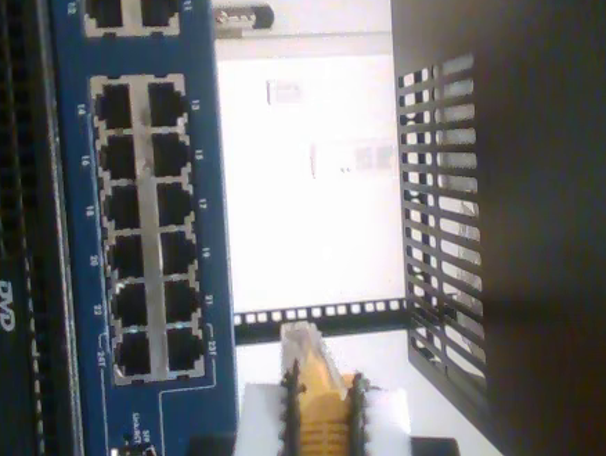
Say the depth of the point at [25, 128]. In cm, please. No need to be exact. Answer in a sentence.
It's about 23 centimeters away.
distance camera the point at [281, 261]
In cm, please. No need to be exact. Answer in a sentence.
The point at [281, 261] sits about 266 centimeters away.
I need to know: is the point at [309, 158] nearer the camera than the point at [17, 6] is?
No
